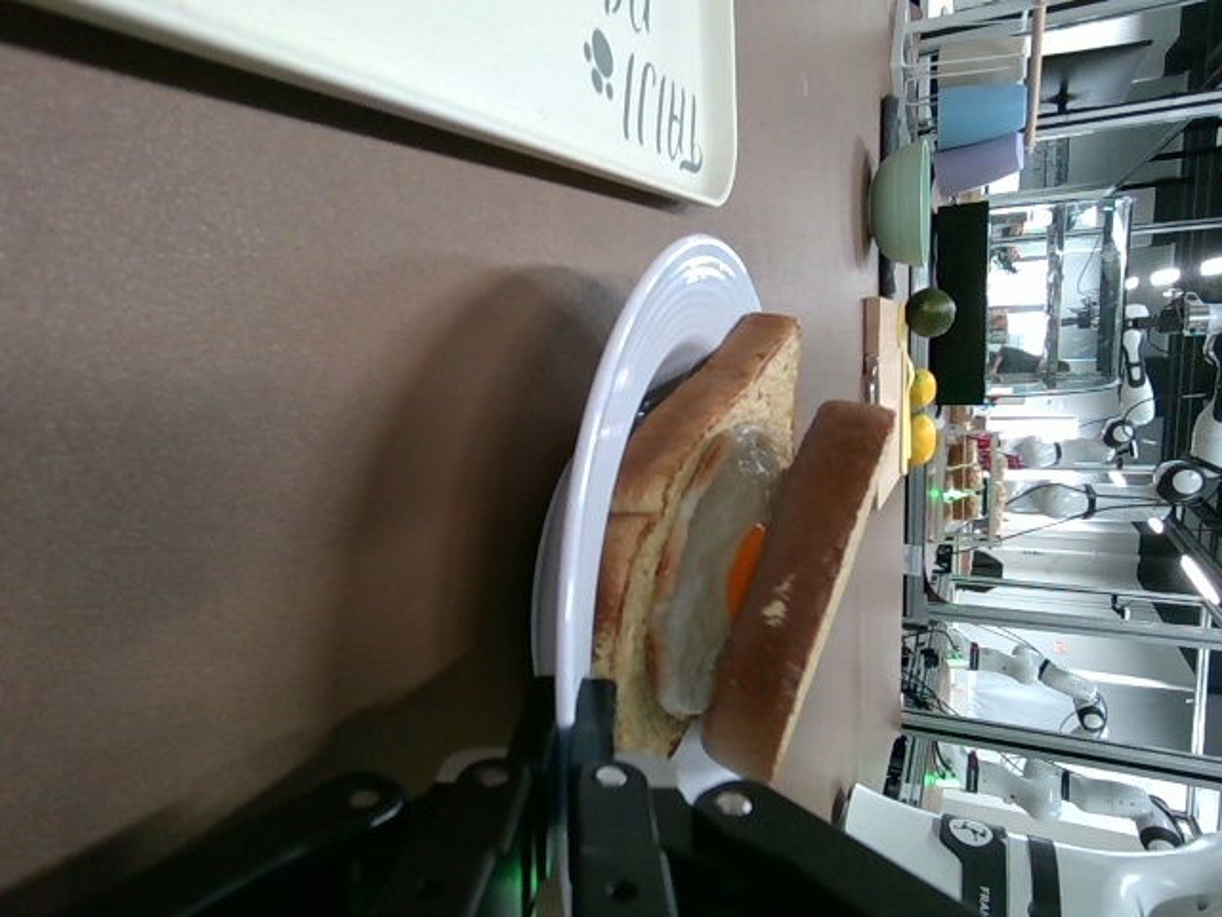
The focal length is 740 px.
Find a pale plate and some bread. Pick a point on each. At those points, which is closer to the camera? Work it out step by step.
Pale plate: pixel (694, 291), depth ≈ 21.3 cm
Bread: pixel (778, 635), depth ≈ 16.5 cm
Comparison: 16.5 < 21.3
Answer: bread
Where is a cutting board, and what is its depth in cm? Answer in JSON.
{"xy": [884, 339], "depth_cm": 85.3}
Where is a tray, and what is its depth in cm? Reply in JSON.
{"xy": [604, 86], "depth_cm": 23.4}
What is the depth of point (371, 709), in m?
0.152
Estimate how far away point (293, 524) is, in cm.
13.3
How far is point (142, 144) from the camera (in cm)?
10.7
